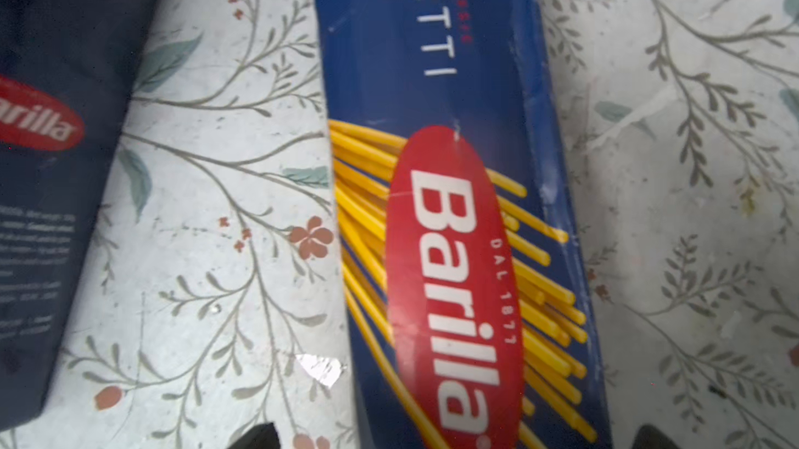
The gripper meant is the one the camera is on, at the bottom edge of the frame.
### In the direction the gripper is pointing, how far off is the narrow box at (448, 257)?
around 0.7 in

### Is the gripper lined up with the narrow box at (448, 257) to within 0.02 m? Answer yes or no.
no

